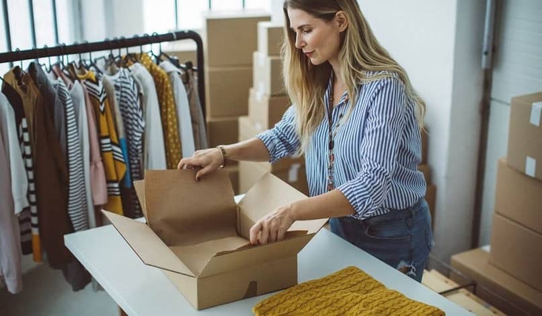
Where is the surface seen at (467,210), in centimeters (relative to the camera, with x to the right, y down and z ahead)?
(98, 26, 327)

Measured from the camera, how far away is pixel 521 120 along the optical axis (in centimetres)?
245

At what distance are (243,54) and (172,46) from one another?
0.38 metres

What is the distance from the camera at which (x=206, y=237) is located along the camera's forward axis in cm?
179

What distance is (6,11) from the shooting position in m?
3.35

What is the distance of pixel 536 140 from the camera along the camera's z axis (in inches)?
94.5

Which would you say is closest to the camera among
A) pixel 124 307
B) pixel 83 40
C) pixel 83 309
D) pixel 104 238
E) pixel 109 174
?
pixel 124 307

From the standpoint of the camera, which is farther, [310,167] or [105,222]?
[105,222]

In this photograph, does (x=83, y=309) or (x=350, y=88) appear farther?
(x=83, y=309)

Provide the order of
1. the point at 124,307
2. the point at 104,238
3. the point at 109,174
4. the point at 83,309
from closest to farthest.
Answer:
the point at 124,307
the point at 104,238
the point at 109,174
the point at 83,309

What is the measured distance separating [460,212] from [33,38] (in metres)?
2.43

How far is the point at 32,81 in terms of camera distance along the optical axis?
2.15 m

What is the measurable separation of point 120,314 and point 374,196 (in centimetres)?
76

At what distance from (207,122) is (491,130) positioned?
1.45m

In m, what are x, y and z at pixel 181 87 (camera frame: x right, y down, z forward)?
(-0.34, -0.27, 2.47)

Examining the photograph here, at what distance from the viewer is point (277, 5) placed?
12.2ft

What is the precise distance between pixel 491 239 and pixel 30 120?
6.10 ft

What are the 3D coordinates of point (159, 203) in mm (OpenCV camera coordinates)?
(-291, 118, 1706)

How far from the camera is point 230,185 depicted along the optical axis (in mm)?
1814

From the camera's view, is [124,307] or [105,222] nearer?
[124,307]

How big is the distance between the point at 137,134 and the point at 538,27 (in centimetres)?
171

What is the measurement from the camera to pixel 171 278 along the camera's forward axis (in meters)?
1.59

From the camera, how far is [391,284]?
1611mm
